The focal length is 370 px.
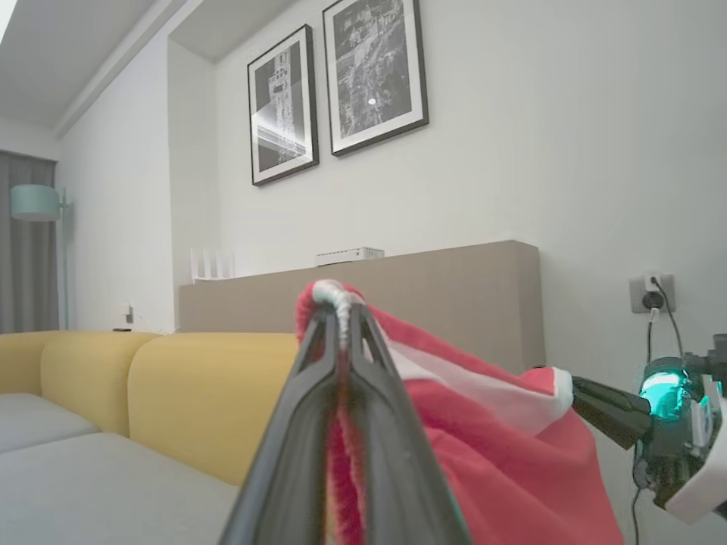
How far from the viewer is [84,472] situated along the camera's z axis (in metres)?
0.859

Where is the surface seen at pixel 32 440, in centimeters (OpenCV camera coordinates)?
(-109.5, 55.5, 110.1)

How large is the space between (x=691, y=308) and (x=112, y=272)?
262.1 centimetres

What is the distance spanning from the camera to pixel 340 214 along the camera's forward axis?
149.8cm

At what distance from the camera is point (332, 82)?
1515 mm

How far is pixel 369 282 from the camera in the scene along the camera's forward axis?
3.597ft

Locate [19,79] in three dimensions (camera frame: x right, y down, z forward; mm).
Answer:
(-2323, -1314, 2317)

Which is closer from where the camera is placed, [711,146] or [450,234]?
[711,146]

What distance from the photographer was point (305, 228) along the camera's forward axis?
1607mm

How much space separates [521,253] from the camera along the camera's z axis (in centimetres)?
91.1

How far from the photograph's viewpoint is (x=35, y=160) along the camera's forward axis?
2.847m

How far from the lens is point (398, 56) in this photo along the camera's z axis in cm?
133.9

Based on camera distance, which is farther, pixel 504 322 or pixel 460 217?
pixel 460 217

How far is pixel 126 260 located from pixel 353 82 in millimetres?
1588

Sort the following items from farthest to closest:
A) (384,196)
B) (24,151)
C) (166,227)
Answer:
(24,151) → (166,227) → (384,196)

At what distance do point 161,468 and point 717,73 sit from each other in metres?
1.655

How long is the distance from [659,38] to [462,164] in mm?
554

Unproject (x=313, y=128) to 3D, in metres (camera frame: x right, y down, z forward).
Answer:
(-0.212, -0.605, 1.566)

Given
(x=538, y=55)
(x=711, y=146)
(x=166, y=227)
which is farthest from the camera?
(x=166, y=227)

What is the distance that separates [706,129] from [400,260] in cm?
76.9

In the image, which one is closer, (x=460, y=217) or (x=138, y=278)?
(x=460, y=217)

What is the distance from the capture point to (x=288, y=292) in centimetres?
129.5

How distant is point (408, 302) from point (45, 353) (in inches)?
86.95
